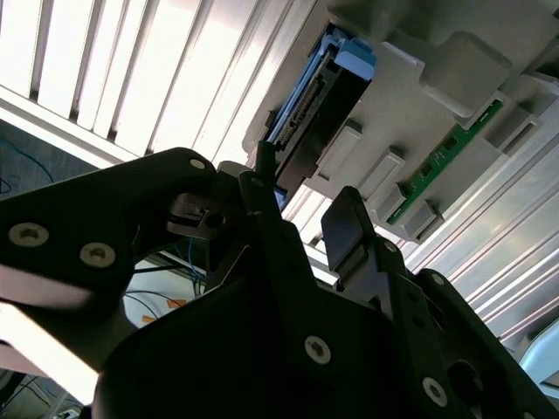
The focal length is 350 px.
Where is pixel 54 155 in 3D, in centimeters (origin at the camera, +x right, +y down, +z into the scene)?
(-87.6, -20.1, 133.9)

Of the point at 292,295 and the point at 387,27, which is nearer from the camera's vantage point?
the point at 292,295

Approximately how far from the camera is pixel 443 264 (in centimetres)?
38.5

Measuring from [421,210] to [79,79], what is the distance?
34.8 cm

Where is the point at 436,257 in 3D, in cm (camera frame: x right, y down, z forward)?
(17.4, 5.5, 38.0)

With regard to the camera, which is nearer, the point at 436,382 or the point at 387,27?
the point at 436,382

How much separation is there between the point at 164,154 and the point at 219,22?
223 millimetres

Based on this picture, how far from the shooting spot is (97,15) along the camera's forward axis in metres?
0.29

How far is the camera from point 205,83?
308mm

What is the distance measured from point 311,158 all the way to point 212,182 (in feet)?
0.24

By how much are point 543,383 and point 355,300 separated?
481 millimetres

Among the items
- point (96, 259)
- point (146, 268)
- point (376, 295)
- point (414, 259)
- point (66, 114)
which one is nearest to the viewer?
point (96, 259)

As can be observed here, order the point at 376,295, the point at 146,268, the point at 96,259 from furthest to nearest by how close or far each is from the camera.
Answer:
1. the point at 146,268
2. the point at 376,295
3. the point at 96,259

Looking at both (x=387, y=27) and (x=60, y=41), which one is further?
(x=60, y=41)

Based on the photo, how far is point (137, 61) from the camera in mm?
304

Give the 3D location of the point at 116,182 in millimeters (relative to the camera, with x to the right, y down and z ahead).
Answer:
(-40, -6, 86)

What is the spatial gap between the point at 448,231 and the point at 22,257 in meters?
0.38

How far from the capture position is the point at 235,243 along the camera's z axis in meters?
0.10

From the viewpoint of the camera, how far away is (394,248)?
0.12 meters

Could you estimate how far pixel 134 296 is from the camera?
151.5 cm

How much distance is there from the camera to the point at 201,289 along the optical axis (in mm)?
1437

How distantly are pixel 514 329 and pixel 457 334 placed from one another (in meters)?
0.42

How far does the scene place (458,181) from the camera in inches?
12.75
